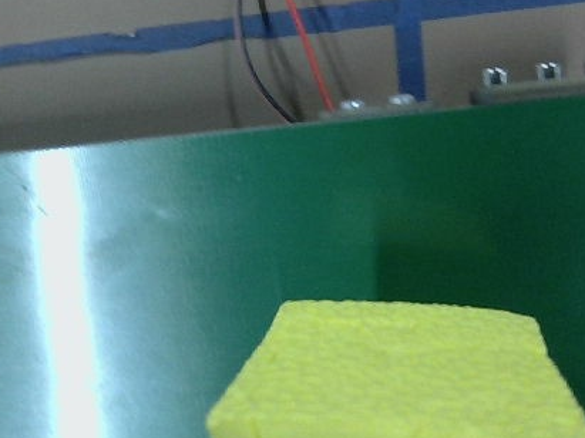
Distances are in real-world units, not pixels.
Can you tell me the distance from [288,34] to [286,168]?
0.084 meters

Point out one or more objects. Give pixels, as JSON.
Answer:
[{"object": "block", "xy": [399, 420]}]

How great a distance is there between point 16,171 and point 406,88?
13.6 cm

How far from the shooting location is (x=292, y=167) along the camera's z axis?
18.7cm

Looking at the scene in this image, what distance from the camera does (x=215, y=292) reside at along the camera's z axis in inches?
7.78

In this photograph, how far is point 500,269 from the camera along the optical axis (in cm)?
18.0

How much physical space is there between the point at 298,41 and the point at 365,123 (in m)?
0.083

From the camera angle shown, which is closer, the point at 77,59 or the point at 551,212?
the point at 551,212

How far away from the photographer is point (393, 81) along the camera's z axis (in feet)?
0.806

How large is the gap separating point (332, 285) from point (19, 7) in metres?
0.177

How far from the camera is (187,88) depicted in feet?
0.858

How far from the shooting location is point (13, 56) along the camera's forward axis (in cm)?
27.3

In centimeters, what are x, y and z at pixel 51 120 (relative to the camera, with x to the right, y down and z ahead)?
(-9.7, -4.0, 27.4)

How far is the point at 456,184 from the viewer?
7.04 inches

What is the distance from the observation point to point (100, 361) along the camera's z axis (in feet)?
0.682

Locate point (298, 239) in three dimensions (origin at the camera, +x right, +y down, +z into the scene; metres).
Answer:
(0.002, 0.006, 0.191)

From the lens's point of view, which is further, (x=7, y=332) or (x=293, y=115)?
(x=293, y=115)

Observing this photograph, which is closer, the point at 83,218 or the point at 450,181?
the point at 450,181
